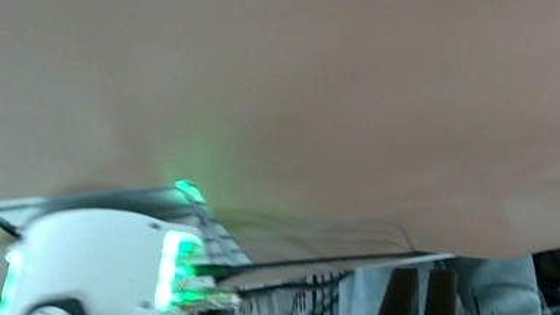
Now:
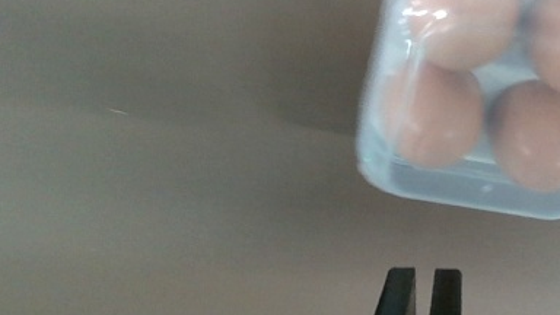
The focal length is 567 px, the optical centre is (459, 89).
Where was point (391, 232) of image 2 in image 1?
out of view
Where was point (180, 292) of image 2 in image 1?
out of view
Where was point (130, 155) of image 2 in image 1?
out of view
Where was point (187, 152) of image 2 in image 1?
out of view
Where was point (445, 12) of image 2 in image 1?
out of view
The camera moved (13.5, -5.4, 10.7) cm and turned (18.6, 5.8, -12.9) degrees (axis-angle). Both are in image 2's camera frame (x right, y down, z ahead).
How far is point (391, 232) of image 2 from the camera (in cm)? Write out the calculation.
Same point in image 1: out of view, so can't triangulate
Depth ≈ 32.2 cm
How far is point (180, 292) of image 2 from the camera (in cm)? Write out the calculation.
Same point in image 1: out of view, so can't triangulate
Depth ≈ 33.2 cm
